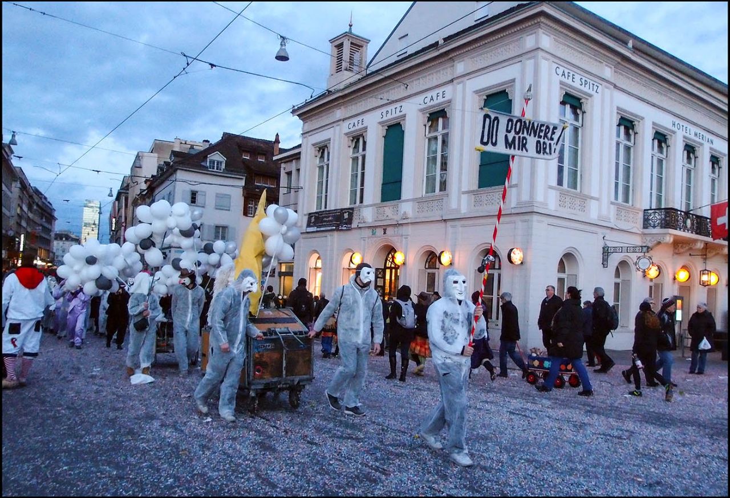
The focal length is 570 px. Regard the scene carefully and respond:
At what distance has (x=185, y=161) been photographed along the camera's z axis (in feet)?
140

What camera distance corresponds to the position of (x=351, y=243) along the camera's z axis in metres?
23.2

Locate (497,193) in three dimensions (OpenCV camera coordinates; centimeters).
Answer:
(405, -170, 1753)

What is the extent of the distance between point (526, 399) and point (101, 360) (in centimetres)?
818

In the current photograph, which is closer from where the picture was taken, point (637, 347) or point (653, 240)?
point (637, 347)

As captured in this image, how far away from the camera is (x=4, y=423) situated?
20.3 ft

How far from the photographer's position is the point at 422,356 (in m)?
10.9

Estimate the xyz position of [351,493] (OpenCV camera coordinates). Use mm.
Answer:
(-108, 1968, 4605)

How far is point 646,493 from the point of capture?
4805mm

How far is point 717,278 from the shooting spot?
2148 cm

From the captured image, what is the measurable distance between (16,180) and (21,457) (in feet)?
27.6

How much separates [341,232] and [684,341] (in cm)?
1343

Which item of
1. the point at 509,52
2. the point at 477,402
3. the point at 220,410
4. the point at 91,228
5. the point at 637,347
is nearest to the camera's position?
the point at 220,410

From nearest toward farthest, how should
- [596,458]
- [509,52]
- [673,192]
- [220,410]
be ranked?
[596,458] → [220,410] → [509,52] → [673,192]

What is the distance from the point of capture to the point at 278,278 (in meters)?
30.9

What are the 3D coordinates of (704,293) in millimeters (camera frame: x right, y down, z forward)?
(13217, 1745, 22297)

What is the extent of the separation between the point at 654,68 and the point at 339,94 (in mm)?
11785

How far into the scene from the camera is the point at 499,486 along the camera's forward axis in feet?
16.0

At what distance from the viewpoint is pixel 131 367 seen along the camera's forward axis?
9352 millimetres

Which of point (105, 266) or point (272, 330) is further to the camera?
point (105, 266)

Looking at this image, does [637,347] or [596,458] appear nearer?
[596,458]

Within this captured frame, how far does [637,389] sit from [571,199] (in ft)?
28.8

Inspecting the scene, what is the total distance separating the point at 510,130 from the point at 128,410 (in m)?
7.11
